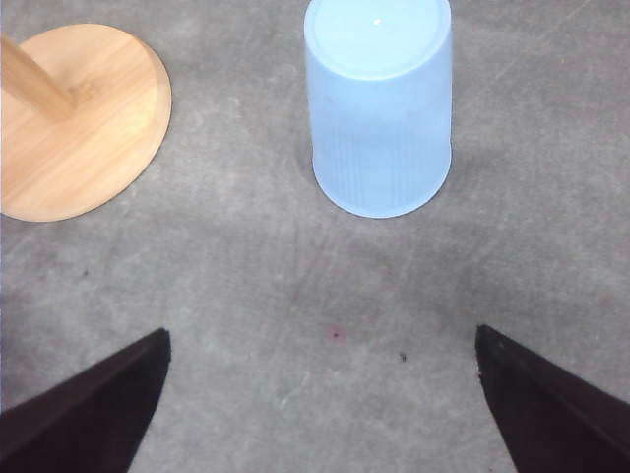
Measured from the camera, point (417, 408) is 22.7 cm away.
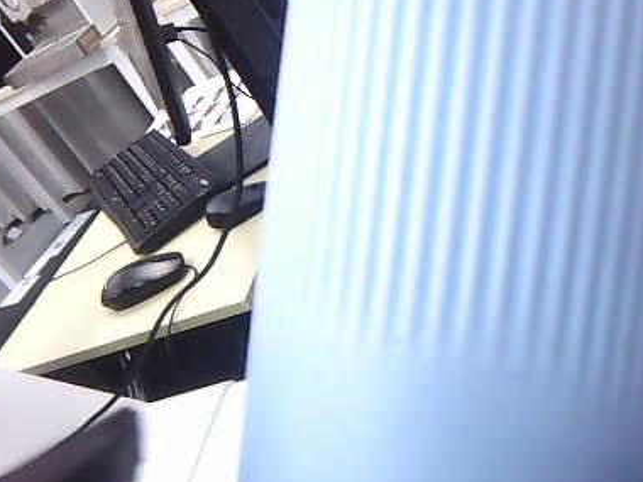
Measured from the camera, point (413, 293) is 8.6 cm away.
